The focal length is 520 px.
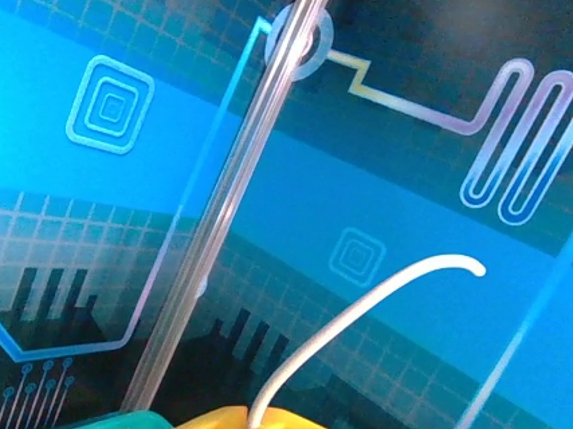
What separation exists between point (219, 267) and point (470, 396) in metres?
0.453

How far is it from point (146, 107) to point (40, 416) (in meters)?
0.527

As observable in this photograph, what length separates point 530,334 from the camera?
680mm

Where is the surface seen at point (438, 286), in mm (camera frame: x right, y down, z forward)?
(210, 101, 741)

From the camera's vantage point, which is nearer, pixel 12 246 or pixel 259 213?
pixel 12 246

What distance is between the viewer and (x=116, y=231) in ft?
2.528

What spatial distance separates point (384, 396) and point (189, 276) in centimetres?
38.7

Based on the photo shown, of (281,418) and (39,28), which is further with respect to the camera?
(39,28)

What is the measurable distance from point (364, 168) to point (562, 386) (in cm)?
39.2

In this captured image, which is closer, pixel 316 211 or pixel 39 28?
pixel 39 28

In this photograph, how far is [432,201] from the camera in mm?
756

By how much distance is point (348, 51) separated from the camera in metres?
0.840

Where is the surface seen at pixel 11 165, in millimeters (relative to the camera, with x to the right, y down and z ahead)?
(-325, -58, 594)

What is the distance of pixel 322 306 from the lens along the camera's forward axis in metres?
0.824

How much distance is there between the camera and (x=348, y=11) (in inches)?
33.37

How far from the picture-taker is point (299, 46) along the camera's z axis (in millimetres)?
867

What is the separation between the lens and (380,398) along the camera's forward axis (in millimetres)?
764

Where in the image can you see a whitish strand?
[350,315]
